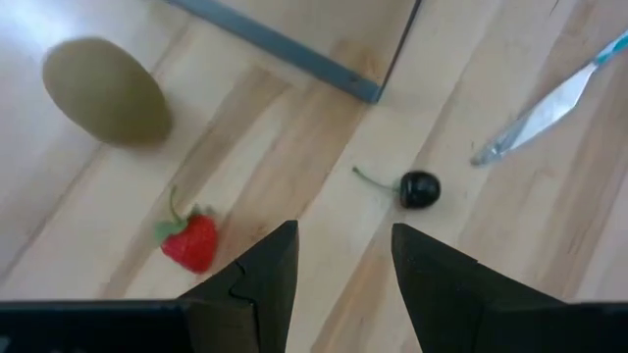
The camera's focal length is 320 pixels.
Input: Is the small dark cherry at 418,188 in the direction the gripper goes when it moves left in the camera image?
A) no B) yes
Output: A
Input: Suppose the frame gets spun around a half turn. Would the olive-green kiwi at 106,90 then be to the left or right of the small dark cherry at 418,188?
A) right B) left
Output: A
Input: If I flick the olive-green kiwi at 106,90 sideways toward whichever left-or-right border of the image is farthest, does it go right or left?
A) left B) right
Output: B
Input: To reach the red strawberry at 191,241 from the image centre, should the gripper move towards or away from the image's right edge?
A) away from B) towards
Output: A
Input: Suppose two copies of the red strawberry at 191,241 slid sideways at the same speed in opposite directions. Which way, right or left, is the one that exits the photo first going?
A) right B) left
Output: B
